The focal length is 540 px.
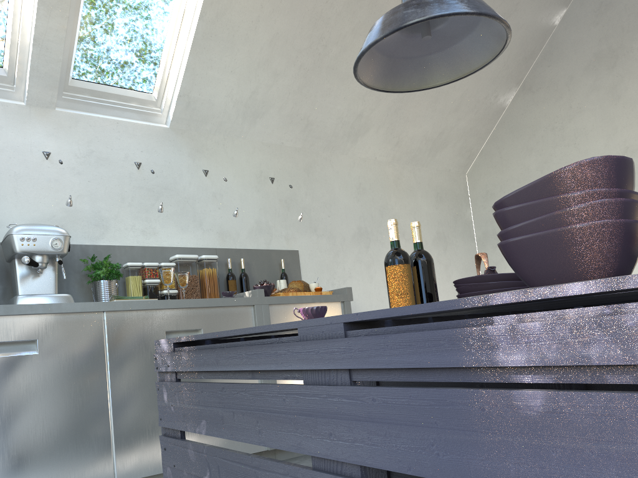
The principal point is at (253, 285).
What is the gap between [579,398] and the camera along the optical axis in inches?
23.5

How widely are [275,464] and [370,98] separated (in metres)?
4.12

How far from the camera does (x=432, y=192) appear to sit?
5.48 m

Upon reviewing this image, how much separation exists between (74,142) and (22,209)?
58 cm

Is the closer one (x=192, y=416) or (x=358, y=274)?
(x=192, y=416)

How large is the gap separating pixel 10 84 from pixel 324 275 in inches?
105

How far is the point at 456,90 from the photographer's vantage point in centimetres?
498

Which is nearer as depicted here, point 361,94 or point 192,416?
point 192,416

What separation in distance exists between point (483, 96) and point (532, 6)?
0.81 m

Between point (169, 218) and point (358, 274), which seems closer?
point (169, 218)

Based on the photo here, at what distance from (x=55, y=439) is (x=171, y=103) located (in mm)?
2428

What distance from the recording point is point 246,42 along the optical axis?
379 centimetres

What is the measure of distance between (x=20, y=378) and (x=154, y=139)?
1.97 m

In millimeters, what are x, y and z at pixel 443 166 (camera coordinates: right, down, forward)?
(1986, -1222, 5592)

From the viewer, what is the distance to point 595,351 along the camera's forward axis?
23.0 inches

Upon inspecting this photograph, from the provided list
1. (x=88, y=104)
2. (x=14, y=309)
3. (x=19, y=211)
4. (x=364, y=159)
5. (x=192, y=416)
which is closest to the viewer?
(x=192, y=416)

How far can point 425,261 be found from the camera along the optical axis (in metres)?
1.90

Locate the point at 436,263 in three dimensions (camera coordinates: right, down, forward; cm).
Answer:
(182, -22, 536)

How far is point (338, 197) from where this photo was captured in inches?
187

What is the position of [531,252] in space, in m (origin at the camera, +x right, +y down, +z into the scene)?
(0.47, -0.06, 0.92)

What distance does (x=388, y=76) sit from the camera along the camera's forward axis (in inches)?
68.2

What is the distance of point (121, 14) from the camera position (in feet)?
11.4

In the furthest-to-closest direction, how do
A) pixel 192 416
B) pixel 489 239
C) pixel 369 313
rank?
pixel 489 239 > pixel 192 416 > pixel 369 313
